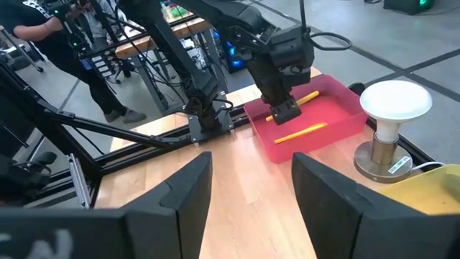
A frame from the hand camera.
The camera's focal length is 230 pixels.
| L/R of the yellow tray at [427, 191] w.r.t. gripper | Right |
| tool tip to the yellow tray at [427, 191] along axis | 23.5 cm |
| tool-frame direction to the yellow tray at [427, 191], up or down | Down |
